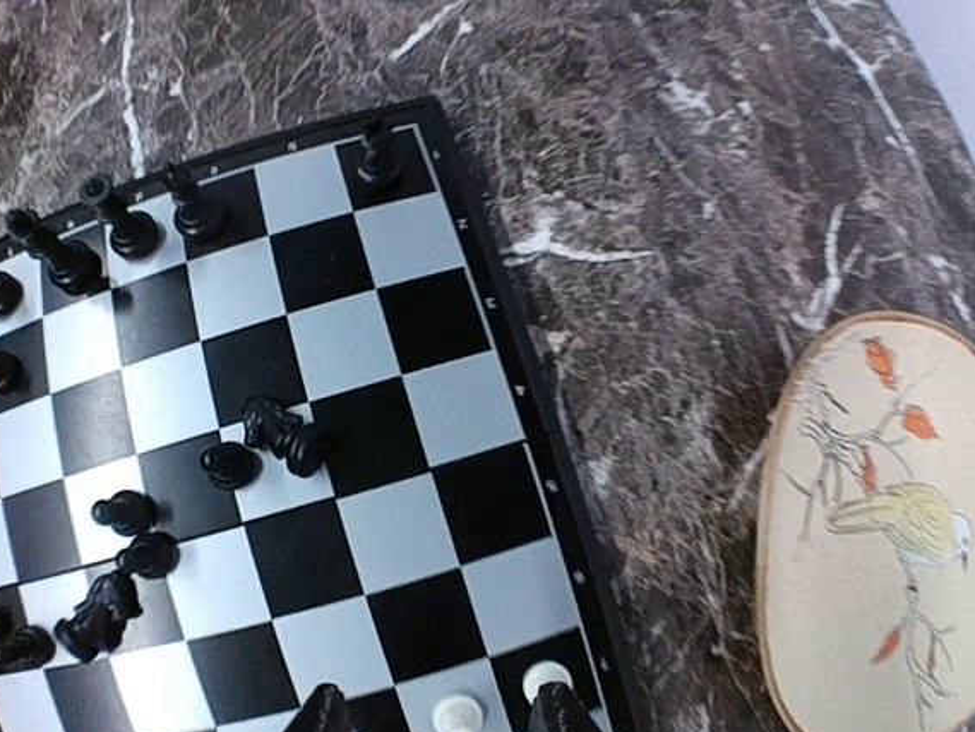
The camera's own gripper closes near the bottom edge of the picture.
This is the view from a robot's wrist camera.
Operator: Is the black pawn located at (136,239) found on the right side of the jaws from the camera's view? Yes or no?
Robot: No
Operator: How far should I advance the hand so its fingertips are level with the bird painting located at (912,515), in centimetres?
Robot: Roughly 9.9 cm
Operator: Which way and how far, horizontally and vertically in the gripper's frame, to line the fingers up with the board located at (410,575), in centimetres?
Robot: 0.9 cm left / 3.7 cm down
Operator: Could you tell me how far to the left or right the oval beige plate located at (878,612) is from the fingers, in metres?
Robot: 0.186 m right
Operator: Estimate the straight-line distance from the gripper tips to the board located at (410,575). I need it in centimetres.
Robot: Roughly 8.8 cm
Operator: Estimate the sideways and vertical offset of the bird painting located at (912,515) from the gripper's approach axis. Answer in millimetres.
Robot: 209 mm right / 39 mm down
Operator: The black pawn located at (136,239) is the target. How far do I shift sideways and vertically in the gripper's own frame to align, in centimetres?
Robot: 11.0 cm left / 6.3 cm up
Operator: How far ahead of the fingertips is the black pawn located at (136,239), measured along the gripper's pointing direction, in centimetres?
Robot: Roughly 13.3 cm
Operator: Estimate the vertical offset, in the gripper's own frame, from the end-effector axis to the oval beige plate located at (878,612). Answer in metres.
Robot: 0.072 m down
